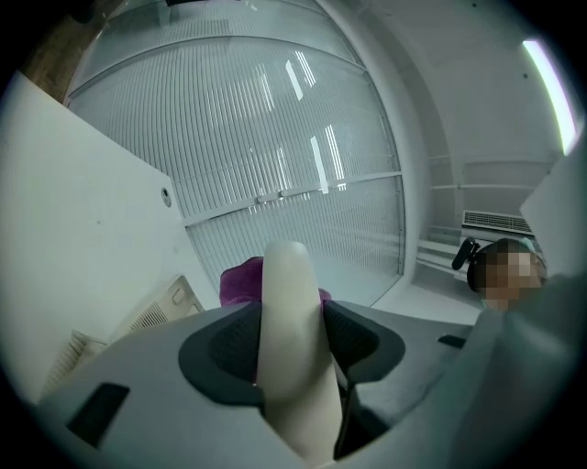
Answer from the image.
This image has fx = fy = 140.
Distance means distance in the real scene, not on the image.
Straight-line distance, point 286,154 to point 389,152? -> Going straight from point 286,154 to point 389,152 covers 1010 millimeters.
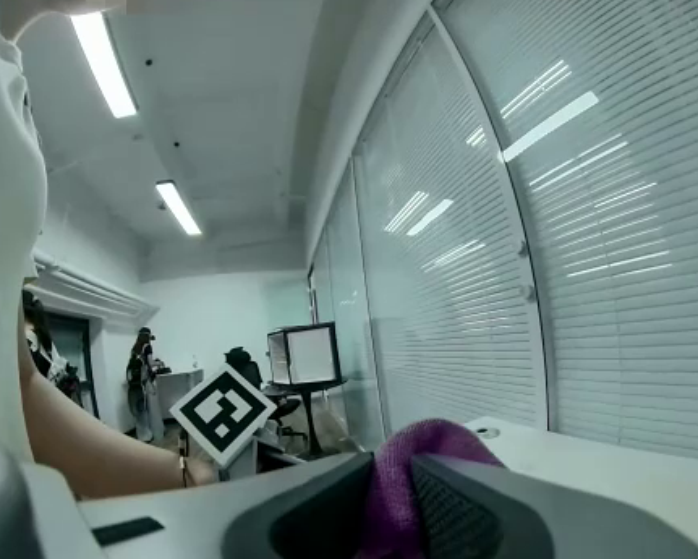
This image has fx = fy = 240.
Straight-line distance, point 379,331 to point 269,313? -> Going straight from point 379,331 to point 269,313 covers 3316 millimeters.
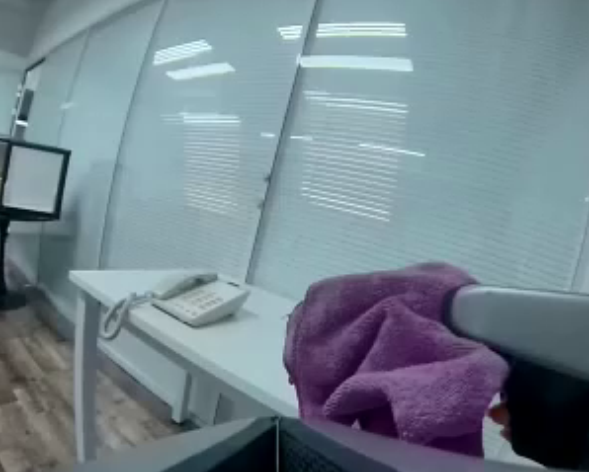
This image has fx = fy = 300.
Straight-line distance, point 121,151 to point 342,117? -> Going straight from point 121,151 to point 342,117 covers 1328 millimeters.
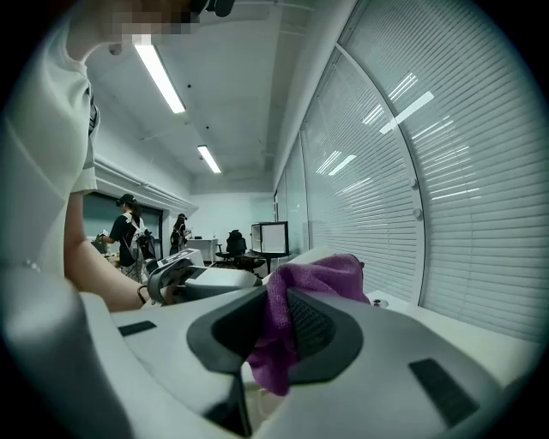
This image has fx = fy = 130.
Straight-line distance, point 285,170 to point 175,285? -> Going straight from point 285,170 to point 175,285 covers 2712 millimeters.
